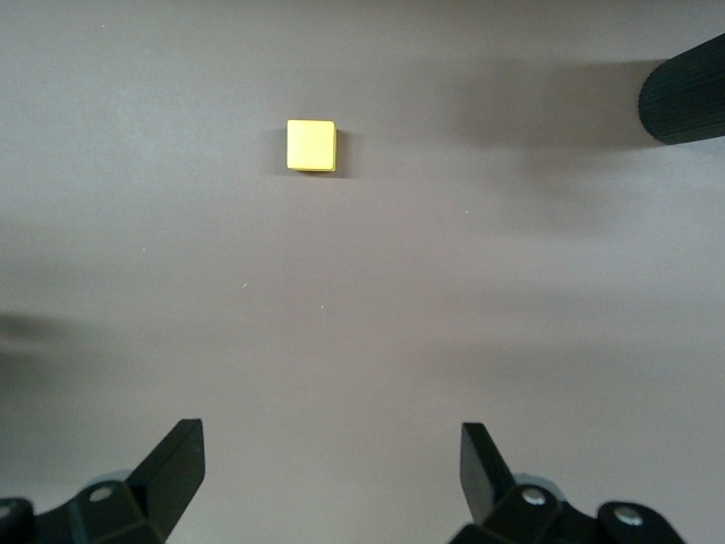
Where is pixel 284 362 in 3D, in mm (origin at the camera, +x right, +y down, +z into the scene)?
(-102, 112, 558)

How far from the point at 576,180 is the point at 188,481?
516mm

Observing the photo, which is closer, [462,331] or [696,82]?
[696,82]

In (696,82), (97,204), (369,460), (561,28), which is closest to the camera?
(696,82)

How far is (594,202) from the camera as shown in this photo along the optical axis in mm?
520

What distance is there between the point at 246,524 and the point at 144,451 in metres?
0.171

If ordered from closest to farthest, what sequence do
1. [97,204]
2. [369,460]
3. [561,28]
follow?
[561,28] → [97,204] → [369,460]

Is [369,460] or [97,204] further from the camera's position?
[369,460]

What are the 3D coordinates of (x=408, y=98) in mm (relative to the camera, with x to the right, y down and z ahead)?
(49, -201, 500)

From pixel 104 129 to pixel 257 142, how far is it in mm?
180

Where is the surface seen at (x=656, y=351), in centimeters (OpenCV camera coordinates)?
(37.0, 9.9, 55.2)

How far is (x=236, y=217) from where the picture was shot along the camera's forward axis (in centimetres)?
52.5

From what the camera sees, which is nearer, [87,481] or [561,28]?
[561,28]

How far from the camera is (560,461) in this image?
1.904 ft

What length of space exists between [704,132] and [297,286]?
1.511ft

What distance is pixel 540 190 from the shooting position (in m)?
0.518

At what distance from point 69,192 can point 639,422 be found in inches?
30.43

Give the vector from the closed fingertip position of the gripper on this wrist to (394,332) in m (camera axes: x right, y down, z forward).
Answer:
(0.047, 0.014, 0.386)

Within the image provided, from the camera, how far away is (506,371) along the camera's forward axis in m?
0.558

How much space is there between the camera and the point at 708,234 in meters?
0.525

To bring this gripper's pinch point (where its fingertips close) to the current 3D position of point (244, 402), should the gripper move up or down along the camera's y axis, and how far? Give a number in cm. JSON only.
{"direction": "down", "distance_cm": 10.8}

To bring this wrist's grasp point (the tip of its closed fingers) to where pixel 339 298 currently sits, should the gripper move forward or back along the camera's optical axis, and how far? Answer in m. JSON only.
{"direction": "forward", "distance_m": 0.378}

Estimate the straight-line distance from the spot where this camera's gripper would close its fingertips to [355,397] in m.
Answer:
0.414

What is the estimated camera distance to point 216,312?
546 millimetres

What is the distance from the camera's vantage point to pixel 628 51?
489 millimetres

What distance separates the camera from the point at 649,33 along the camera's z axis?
0.485 m

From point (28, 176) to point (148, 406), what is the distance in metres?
0.317
